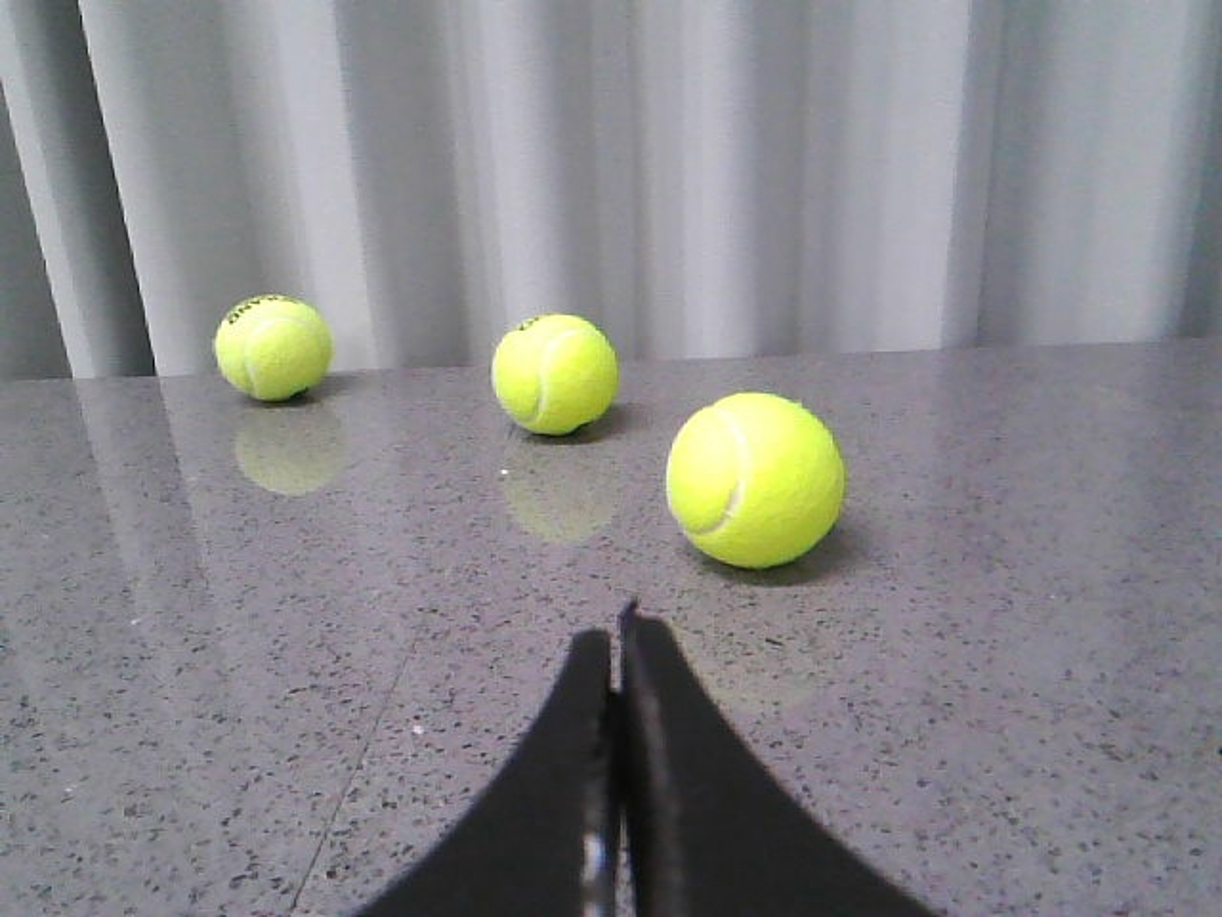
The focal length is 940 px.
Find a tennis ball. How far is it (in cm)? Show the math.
Pixel: (755, 480)
Opposite edges: (665, 480), (846, 480)
Span in the image = 846 - 665 = 181 px
Actual span ≈ 6.6 cm
Distance = focal length × actual span / span in the image = 940 × 6.6 / 181 = 34.3 cm
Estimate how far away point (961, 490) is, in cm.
41.9
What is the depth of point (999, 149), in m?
0.631
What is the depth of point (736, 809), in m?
0.074
